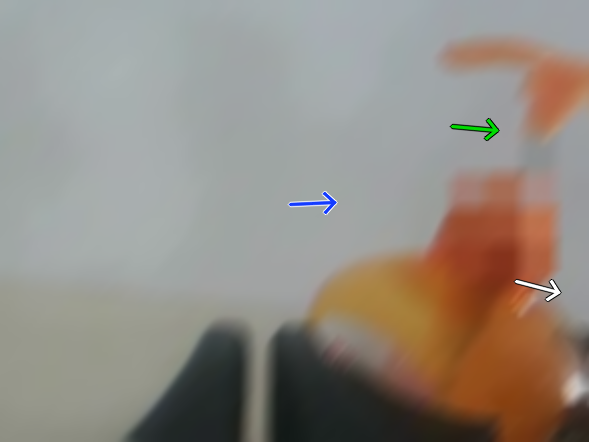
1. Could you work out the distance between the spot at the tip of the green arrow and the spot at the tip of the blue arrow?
Approximately 0.144 m.
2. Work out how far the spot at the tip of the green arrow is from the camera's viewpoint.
Around 0.668 m.
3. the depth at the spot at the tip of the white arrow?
0.754 m, roughly.
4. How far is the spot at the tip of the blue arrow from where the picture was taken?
Around 0.657 m.
